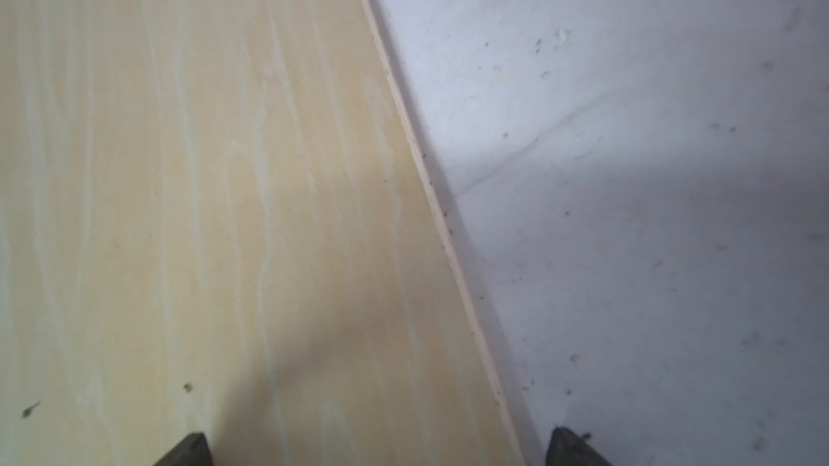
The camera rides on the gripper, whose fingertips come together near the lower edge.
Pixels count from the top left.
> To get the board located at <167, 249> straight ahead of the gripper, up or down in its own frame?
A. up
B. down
A. up
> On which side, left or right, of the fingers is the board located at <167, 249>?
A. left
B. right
A. left
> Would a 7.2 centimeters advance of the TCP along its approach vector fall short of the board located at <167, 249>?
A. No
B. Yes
A. No
